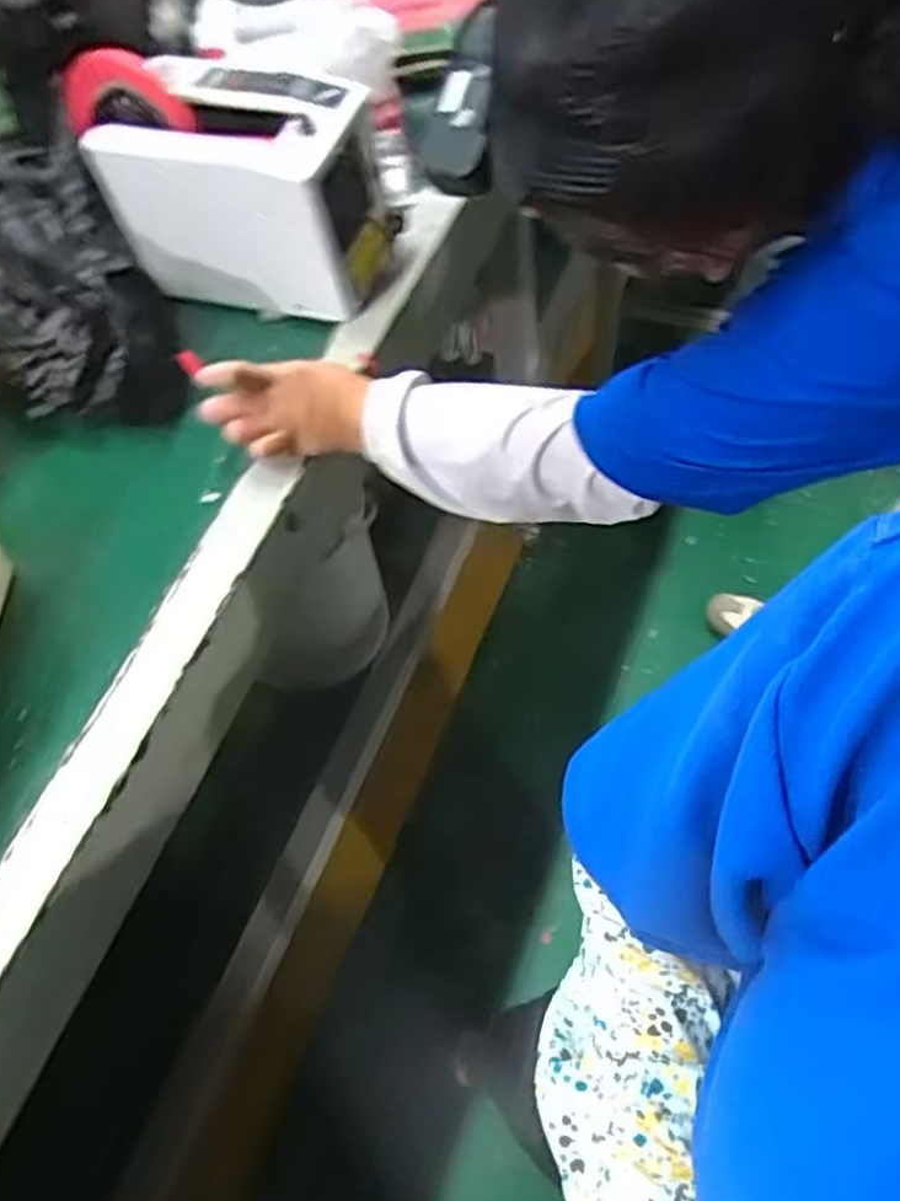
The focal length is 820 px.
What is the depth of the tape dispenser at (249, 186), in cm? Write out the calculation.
Opposite edges: (95, 181), (381, 181)
True size: about 26.4 cm
Apparent size = 381 - 95 = 286 px
Distance = focal length * true size / apparent size = 820 * 26.4 / 286 = 75.7 cm
